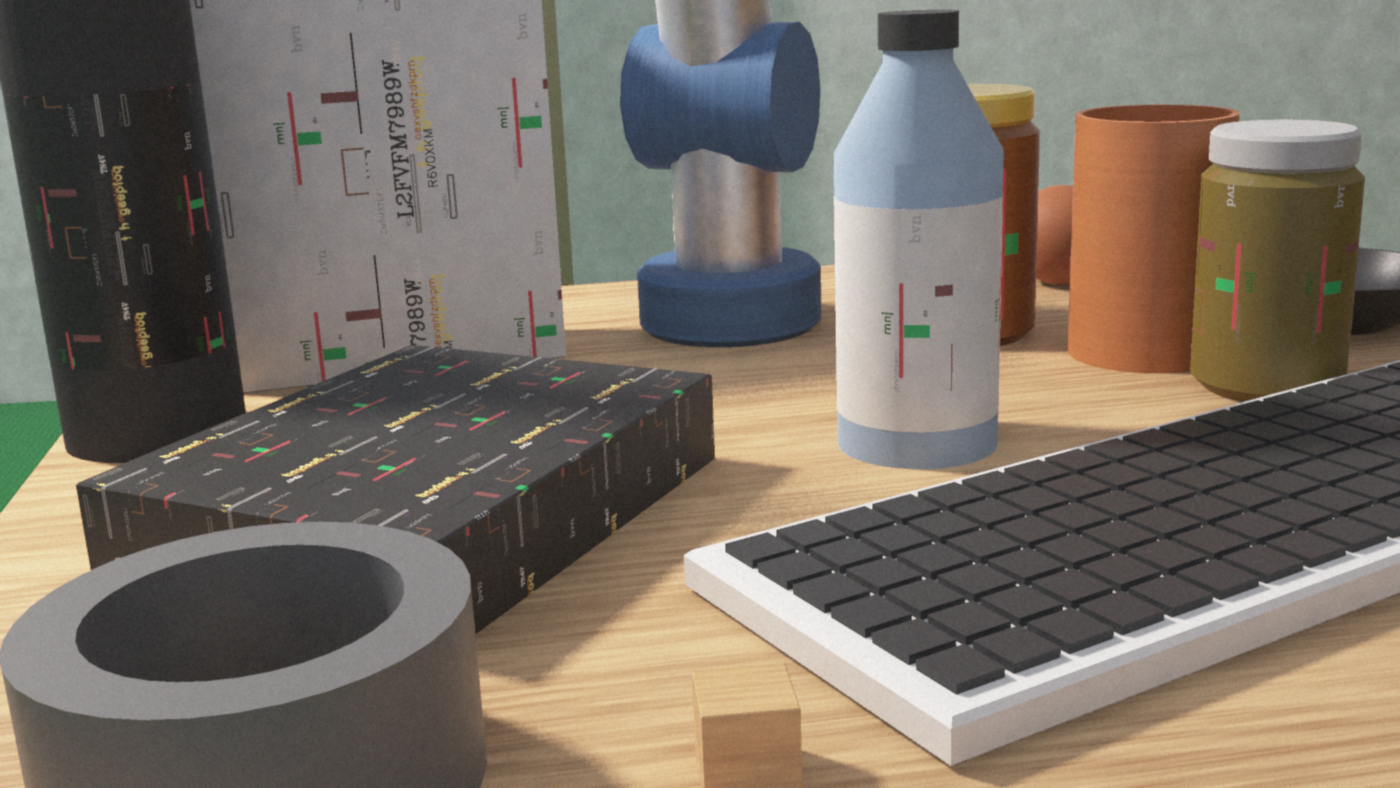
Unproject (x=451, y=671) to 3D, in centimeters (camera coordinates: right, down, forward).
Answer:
(-5.8, 6.4, 34.2)

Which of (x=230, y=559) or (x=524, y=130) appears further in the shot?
(x=524, y=130)

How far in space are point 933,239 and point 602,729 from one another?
0.24m

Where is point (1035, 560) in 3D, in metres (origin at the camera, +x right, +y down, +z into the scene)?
(0.100, 0.049, 0.437)

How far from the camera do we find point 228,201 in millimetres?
676

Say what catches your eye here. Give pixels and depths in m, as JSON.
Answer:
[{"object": "bottle", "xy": [918, 258], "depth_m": 0.541}]

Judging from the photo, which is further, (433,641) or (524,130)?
(524,130)

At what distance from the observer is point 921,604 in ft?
1.35

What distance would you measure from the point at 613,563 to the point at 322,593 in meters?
0.12

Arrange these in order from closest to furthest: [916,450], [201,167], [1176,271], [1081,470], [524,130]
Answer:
[1081,470] < [916,450] < [201,167] < [1176,271] < [524,130]

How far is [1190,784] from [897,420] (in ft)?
0.76

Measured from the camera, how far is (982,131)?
542 mm

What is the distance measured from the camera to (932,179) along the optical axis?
532 mm

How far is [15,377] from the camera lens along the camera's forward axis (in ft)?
13.05

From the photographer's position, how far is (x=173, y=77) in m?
0.59

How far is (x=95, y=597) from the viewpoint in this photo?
36.3 centimetres

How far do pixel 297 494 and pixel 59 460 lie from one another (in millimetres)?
210

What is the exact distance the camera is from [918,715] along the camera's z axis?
1.205ft
